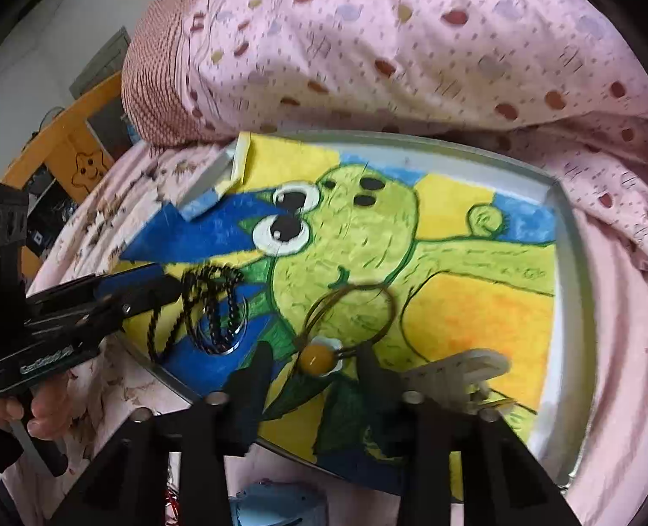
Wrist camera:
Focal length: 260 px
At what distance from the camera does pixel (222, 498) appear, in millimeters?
about 38 mm

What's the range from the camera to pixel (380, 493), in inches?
about 4.0 in

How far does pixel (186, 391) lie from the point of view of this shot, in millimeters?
about 128 mm

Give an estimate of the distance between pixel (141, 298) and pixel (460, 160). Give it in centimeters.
about 27.2 cm

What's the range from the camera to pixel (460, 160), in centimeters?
about 20.4 cm

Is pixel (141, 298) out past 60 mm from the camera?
yes

